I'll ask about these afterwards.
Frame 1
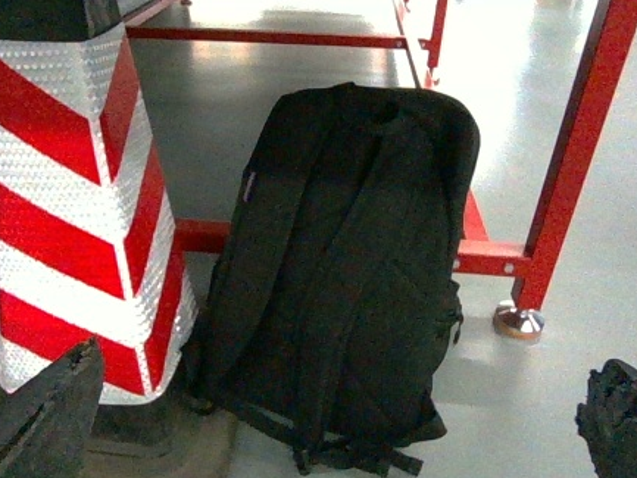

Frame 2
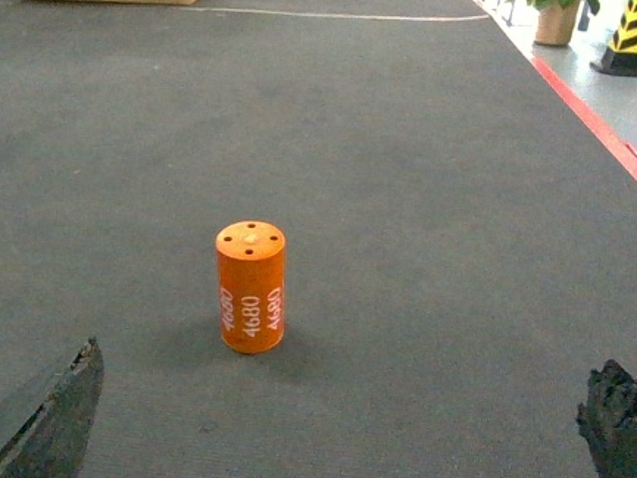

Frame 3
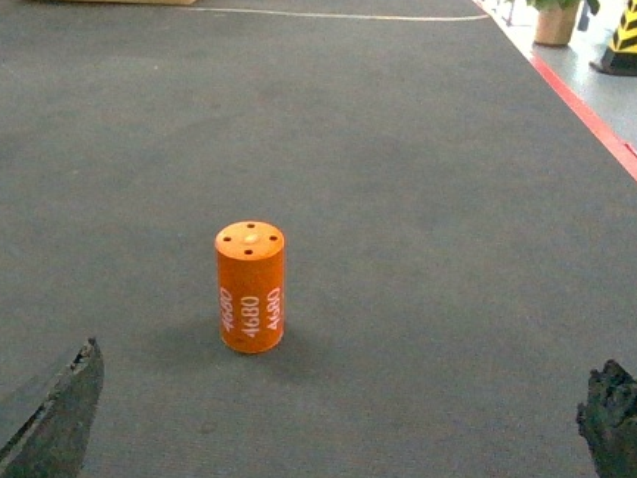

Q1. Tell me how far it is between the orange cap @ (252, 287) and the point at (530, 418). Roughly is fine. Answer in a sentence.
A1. The distance is about 19 cm.

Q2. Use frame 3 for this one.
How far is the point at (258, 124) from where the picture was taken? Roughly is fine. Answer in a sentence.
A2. Its depth is about 77 cm.

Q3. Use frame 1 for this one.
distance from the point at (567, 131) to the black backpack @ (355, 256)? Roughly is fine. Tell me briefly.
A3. Straight line: 36 cm.

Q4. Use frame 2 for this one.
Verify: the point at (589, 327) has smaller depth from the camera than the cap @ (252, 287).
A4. nope

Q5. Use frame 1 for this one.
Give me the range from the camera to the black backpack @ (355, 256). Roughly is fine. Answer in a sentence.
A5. The camera is 68 cm from the black backpack @ (355, 256).

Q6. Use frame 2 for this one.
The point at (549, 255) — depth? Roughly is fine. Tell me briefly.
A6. 54 cm or so.

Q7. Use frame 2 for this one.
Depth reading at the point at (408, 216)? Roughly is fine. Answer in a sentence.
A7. It's 58 cm away.

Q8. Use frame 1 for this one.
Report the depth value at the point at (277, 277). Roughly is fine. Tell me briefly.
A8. Estimated at 69 cm.

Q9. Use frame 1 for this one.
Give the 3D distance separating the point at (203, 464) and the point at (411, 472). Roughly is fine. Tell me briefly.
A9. Approximately 26 cm.

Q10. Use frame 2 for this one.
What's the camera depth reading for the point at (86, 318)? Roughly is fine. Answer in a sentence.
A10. Its depth is about 42 cm.

